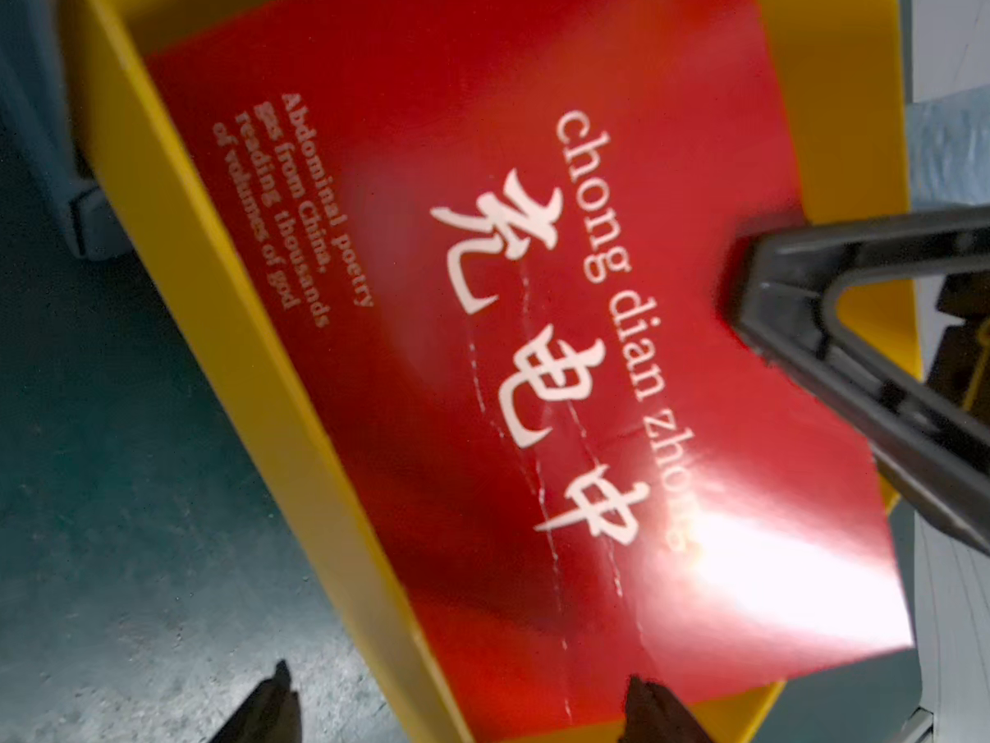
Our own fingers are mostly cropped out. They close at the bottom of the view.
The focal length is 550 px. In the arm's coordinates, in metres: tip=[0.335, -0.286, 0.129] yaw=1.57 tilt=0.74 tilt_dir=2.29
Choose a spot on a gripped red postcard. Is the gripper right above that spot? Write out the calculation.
Gripped red postcard: at (486, 135)
Going straight down, the gripper lands at: (278, 561)
Error right in the image: about 0.001 m
Error up in the image: about 0.093 m
Image right, in the arm's axes = (cos(yaw), sin(yaw)) = (cos(1.57), sin(1.57)) = (0.001, 1.000)
Image up, in the arm's axes = (-sin(yaw), cos(yaw)) = (-1.000, 0.001)
Move = error right * image right + error up * image up = 0.001 * (0.001, 1.000) + 0.093 * (-1.000, 0.001) = (-0.093, 0.001) m
New position = tip + move = (0.335, -0.286) + (-0.093, 0.001) = (0.242, -0.285) m
Distance to move = sqrt((-0.093)^2 + 0.001^2) = 0.093 m
Lined up (within 0.02 m)? 0.093 >= 0.02, so no
